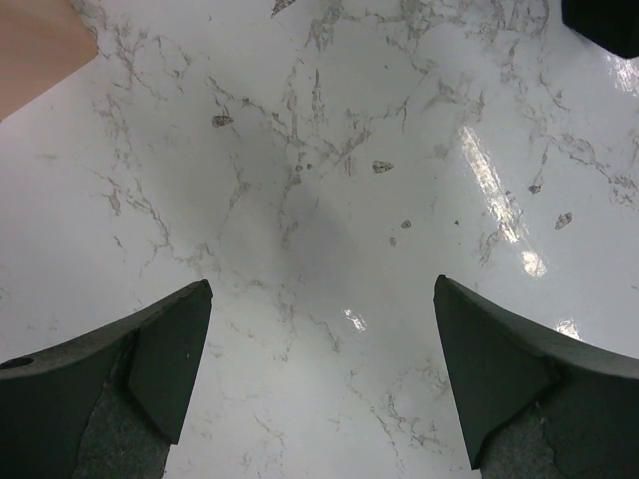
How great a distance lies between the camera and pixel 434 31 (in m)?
0.188

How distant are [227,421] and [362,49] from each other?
226 mm

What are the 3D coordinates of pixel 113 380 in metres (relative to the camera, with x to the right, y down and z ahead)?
(-0.045, 0.030, 0.082)

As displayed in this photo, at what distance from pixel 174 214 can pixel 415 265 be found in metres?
0.134

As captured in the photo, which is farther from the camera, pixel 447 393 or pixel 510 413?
pixel 447 393

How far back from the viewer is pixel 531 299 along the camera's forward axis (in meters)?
0.223

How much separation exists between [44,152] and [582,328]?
12.36 inches

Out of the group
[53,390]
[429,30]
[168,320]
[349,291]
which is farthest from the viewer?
[349,291]

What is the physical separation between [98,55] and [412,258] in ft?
0.626

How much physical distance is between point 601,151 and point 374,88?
0.124m

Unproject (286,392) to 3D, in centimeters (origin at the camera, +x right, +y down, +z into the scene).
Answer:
(-2.4, 9.2, 23.6)

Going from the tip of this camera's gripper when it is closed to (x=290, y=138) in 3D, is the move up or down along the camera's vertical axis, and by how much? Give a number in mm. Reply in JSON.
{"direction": "up", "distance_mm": 71}

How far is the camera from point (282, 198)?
0.208 meters

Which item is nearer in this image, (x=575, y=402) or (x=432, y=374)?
(x=575, y=402)

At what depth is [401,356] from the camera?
231 mm

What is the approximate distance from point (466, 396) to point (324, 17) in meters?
0.175

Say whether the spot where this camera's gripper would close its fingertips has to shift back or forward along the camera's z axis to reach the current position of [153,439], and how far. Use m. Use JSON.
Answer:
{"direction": "back", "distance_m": 0.049}

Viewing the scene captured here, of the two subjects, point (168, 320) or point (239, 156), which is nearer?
point (168, 320)

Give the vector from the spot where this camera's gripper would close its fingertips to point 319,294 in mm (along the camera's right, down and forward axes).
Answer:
(-1, 12, 72)

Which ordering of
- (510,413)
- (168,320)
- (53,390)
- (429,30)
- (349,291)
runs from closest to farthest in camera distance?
(53,390) → (510,413) → (168,320) → (429,30) → (349,291)

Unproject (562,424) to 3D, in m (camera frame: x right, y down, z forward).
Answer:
(0.043, 0.033, 0.070)

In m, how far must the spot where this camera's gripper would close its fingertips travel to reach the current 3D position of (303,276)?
0.070

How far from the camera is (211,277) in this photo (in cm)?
21.8

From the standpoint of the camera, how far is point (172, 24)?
7.35 inches

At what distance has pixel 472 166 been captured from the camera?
0.204 m

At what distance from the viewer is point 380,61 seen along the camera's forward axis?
0.629 ft

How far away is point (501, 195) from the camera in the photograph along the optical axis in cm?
20.8
